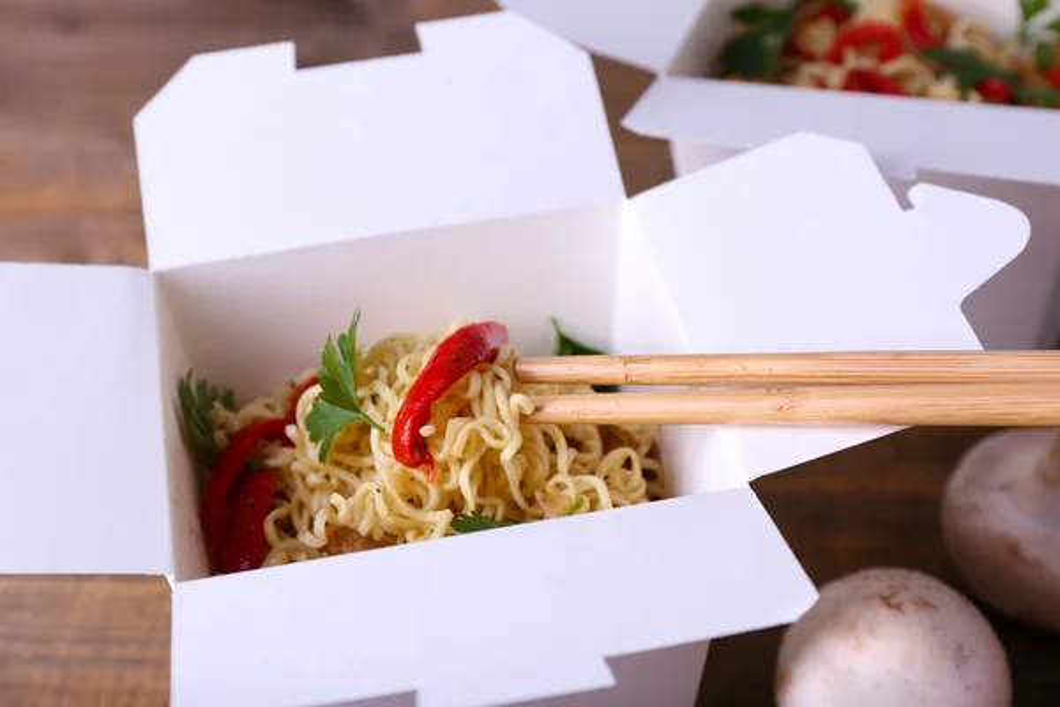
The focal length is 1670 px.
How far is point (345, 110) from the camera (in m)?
0.402
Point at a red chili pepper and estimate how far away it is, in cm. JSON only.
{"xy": [440, 382], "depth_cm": 36.2}
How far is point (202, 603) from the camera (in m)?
0.321
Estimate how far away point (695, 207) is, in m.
0.385
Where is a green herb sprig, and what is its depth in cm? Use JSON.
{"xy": [338, 391], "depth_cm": 37.0}
